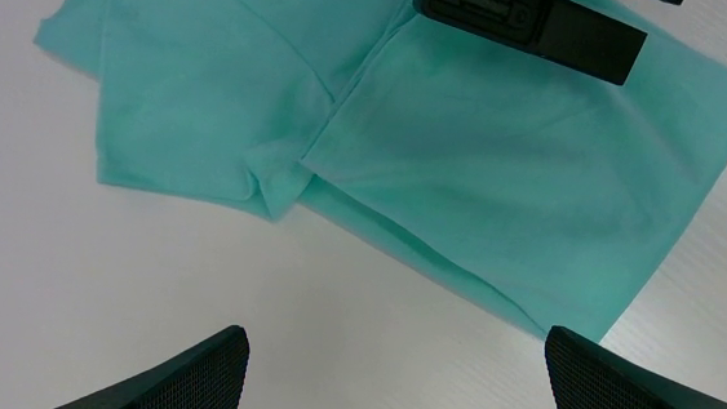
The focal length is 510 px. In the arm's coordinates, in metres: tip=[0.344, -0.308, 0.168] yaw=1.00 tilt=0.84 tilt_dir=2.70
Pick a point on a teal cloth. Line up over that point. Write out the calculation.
Teal cloth: pixel (539, 186)
Going straight down, the gripper lands at: (433, 299)
Gap right in the picture ≈ 0.059 m
Gap up in the picture ≈ 0.064 m
Picture right, in the arm's axes = (cos(yaw), sin(yaw)) = (cos(1.00), sin(1.00)) = (0.540, 0.841)
Picture up, in the arm's axes = (-sin(yaw), cos(yaw)) = (-0.841, 0.540)
Move = gap right × picture right + gap up × picture up = 0.059 × (0.540, 0.841) + 0.064 × (-0.841, 0.540) = (-0.022, 0.084) m
New position = tip + move = (0.344, -0.308) + (-0.022, 0.084) = (0.322, -0.224) m
Distance to move = √((-0.022)² + 0.084²) = 0.087 m
Lined up already (within 0.02 m)? 0.087 ≥ 0.02, so no
